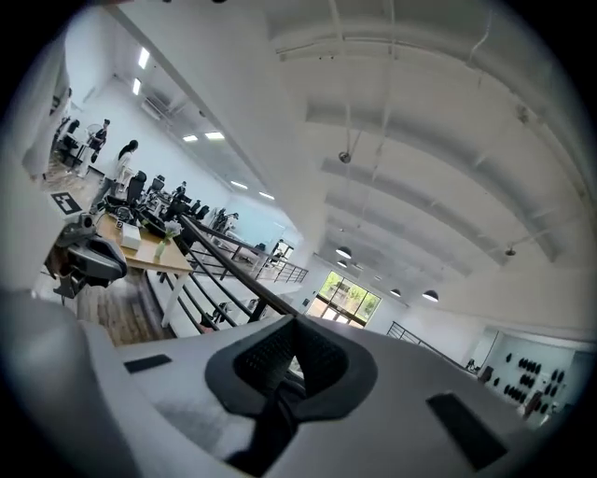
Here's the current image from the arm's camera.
Query: Checking: how far is the spot at (395, 159) from my camera right now?
a: 3.27 m b: 2.01 m c: 5.31 m
Result: b
Query: Please tell me the depth of the spot at (307, 159) as seen from the camera.
a: 1.83 m b: 2.99 m
Result: b
Query: Hey, which is nearer the camera, the spot at (338, 165) or the spot at (421, 271)?
a: the spot at (421, 271) b: the spot at (338, 165)
Result: b
Query: How far does the spot at (288, 131) lie from the point of view of this shot?
a: 2.10 m b: 1.00 m c: 4.39 m d: 9.20 m
Result: a
Query: How far away from the viewer does the spot at (242, 143) sit?
a: 1.17 m b: 1.64 m
Result: b
Query: What is the distance between the camera and the spot at (288, 192)?
a: 1.47 m b: 3.21 m c: 2.17 m
Result: b
Query: What is the direct line distance between the spot at (421, 271) and the spot at (242, 143)?
a: 22.83 m b: 3.43 m c: 6.45 m d: 12.13 m
Result: c
